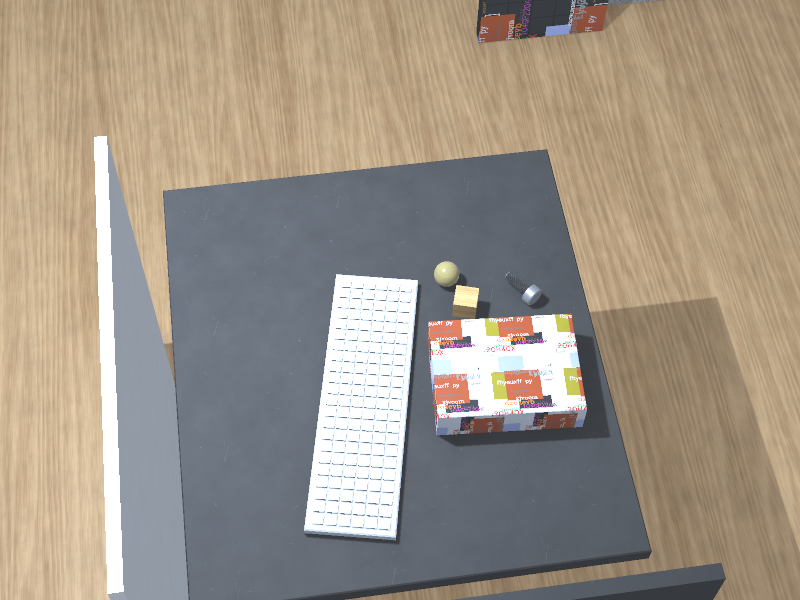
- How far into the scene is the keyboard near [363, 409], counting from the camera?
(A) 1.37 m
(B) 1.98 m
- B
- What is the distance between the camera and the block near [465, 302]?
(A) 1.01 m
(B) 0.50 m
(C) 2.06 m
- C
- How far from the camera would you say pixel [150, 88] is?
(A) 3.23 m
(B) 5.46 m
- A
